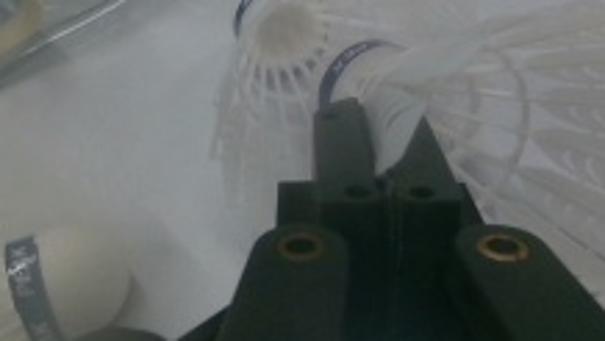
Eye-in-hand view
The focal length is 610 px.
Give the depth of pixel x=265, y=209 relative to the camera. 14.9 centimeters
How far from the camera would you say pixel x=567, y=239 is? 10.8 centimeters
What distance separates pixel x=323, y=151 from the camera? 9.3 centimeters
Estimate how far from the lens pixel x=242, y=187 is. 15.6 centimeters
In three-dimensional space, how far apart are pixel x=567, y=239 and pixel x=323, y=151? 4.9 centimeters
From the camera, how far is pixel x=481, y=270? 6.8 centimeters
